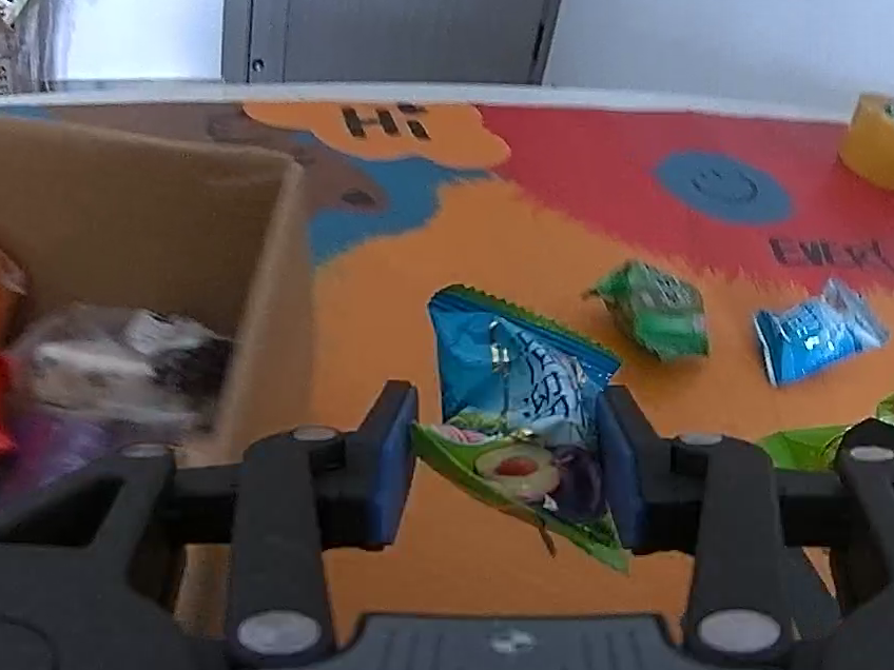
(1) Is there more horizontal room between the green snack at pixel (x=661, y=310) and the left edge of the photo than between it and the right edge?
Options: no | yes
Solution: yes
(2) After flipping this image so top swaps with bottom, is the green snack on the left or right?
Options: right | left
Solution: right
